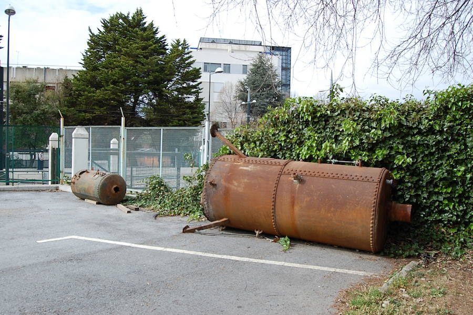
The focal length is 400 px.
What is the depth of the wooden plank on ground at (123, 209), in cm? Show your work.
Opposite edges: (117, 204), (130, 213)
True span ≈ 40.8 cm
Apparent span = √((130 - 117)² + (213 - 204)²) = 16 px
Distance = focal length · true span / apparent span = 400 · 40.8 / 16 = 1020.0 cm
